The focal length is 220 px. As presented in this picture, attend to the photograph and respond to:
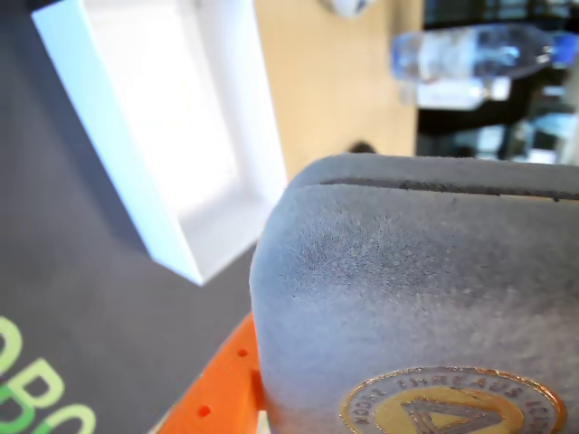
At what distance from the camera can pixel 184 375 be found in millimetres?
289

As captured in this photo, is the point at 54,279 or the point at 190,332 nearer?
the point at 54,279

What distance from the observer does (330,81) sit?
0.331 metres

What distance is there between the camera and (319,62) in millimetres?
308

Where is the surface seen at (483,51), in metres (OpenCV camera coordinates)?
(0.336, -0.277, 0.365)

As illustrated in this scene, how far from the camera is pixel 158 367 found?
10.39 inches

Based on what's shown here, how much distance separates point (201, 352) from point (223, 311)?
58mm

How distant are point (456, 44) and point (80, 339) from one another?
2.172 feet

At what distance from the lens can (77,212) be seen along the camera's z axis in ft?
0.602

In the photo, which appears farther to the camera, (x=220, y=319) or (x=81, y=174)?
(x=220, y=319)

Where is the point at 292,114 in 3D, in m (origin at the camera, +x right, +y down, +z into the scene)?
(0.013, -0.139, 0.302)

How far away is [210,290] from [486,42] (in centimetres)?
58.2

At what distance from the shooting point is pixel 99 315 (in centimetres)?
21.2

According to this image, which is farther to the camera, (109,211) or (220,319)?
(220,319)

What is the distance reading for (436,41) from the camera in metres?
0.392

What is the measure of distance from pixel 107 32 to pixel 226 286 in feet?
0.915

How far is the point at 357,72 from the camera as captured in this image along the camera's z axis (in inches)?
14.38

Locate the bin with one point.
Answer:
[128, 163]

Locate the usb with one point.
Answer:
(407,299)

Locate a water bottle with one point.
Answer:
(470, 50)
